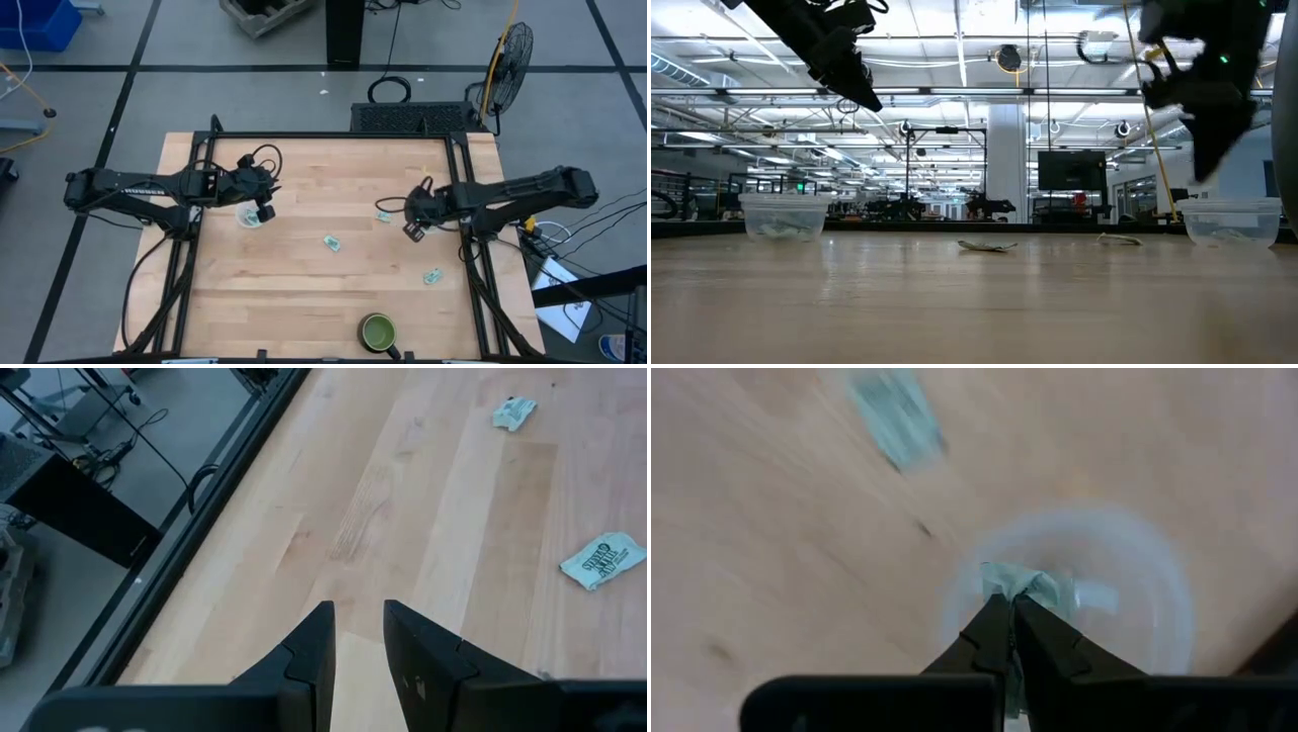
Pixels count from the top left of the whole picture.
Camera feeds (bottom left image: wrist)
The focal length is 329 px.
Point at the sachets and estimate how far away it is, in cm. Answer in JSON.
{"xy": [602, 560], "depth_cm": 26.6}
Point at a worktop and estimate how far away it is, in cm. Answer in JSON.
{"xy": [444, 520], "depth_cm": 32.5}
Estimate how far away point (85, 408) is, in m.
2.558
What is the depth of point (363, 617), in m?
0.299
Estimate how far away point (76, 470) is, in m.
1.331
